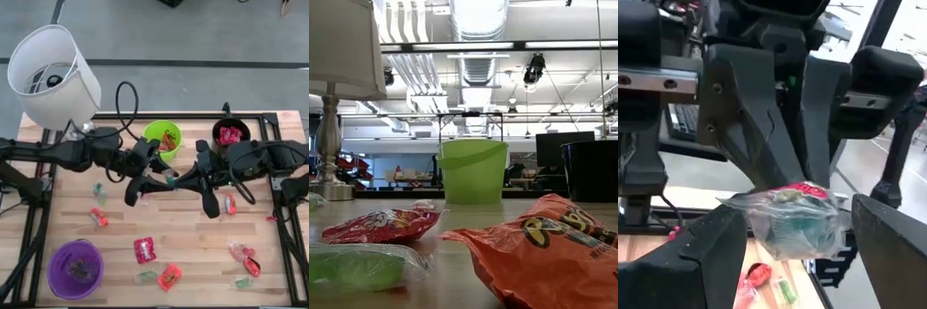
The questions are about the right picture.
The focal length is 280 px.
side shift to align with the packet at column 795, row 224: Left by 0.4 cm.
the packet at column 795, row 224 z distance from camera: 9.1 cm.
